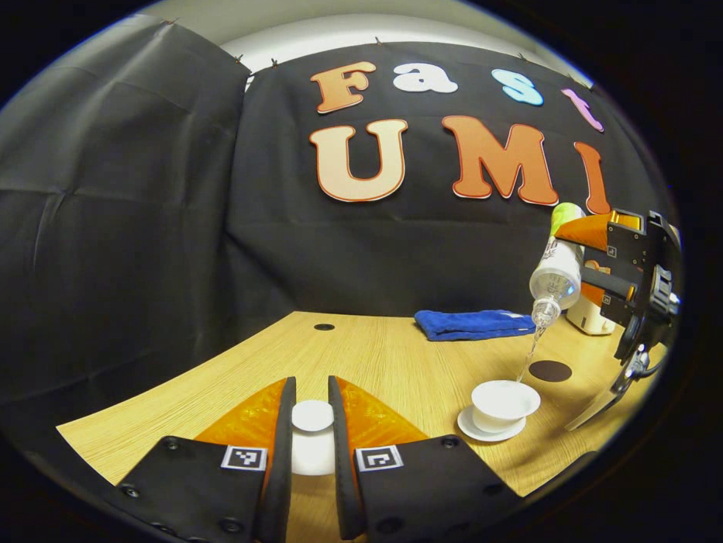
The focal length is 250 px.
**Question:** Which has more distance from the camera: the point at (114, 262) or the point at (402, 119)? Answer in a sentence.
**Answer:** Of the point at (402, 119) and the point at (114, 262), the more remote from the camera is the point at (402, 119).

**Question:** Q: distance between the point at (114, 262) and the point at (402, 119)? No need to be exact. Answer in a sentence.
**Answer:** The estimated distance from the point at (402, 119) to the point at (114, 262) is 98 cm.

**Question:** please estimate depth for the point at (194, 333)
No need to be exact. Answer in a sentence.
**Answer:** Measured from the camera, the point at (194, 333) is 60 cm away.

